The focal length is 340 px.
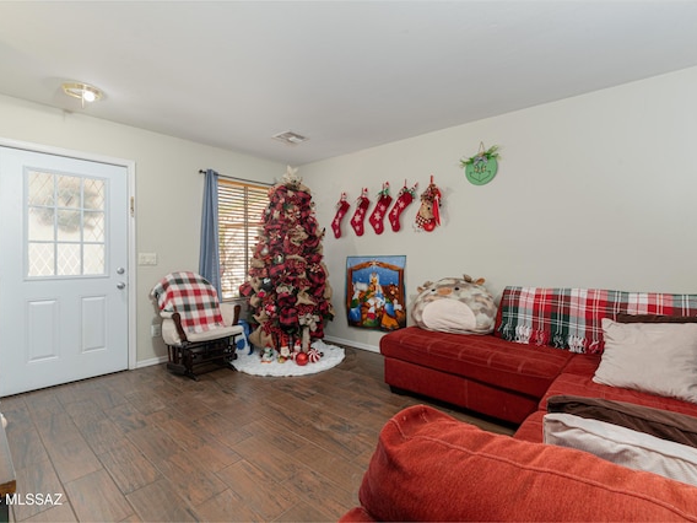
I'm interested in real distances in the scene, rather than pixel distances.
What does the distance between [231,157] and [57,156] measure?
5.53 feet

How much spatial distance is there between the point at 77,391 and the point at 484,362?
3.27 m

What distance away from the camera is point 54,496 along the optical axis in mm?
1624

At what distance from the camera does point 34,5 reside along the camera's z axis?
1.77 meters

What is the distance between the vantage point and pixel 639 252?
2493 mm

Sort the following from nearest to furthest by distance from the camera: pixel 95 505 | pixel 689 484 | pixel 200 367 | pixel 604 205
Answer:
pixel 689 484
pixel 95 505
pixel 604 205
pixel 200 367

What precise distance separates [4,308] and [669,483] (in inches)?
156

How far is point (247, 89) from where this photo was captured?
8.65 ft

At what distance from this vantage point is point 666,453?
0.55 metres

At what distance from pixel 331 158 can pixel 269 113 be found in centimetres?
154

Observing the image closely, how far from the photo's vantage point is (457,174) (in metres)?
3.39

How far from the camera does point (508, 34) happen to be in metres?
2.02

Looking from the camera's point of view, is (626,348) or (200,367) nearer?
(626,348)

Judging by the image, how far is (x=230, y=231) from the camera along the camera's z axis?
423 centimetres

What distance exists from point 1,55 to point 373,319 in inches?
147

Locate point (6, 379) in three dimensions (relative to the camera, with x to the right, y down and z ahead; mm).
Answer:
(-2764, 958, 2752)

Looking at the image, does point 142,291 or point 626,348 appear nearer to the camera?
point 626,348

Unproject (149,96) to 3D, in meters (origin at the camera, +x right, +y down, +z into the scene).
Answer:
(-1.61, -1.34, 2.75)

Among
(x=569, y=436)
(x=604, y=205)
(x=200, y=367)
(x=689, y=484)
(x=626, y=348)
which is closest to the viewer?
(x=689, y=484)

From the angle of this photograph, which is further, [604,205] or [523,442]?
[604,205]

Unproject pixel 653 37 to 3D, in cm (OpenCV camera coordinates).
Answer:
(183, -134, 202)

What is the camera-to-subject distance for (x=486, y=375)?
7.40 feet

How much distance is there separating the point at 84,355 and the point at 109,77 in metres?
2.39
